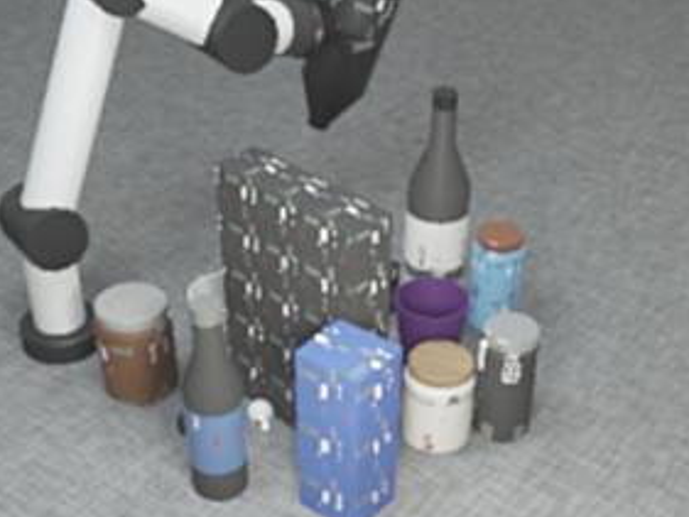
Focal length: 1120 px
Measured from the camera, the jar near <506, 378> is 1.18 m away.
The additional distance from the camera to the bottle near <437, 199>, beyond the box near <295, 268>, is 0.20 m.
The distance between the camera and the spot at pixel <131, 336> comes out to 1.23 m.
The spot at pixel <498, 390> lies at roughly 1.19 m from the camera.
